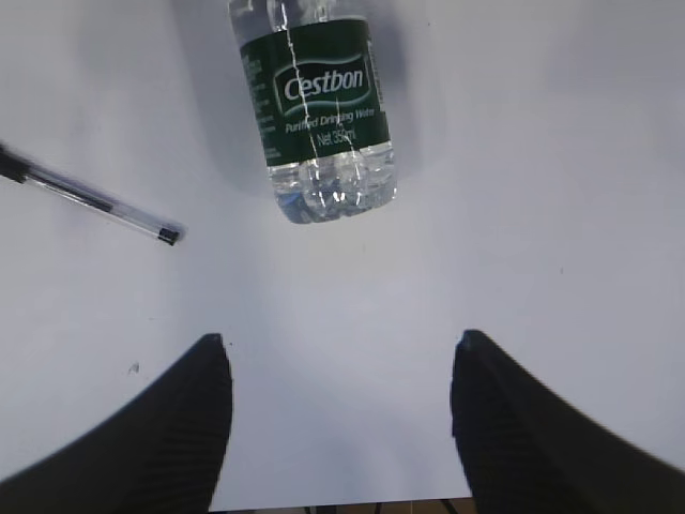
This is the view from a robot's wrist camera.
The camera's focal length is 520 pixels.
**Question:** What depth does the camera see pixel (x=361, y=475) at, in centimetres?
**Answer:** Its depth is about 32.6 cm.

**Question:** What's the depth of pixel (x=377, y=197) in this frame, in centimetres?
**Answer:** 23.7 cm or so.

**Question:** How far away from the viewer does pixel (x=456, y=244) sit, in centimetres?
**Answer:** That's 29.6 cm.

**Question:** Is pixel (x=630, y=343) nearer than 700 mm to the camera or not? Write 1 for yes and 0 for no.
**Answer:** 1

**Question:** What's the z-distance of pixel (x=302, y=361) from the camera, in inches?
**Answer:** It's 12.2 in away.

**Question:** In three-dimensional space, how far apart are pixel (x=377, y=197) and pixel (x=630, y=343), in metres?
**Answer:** About 0.188 m.

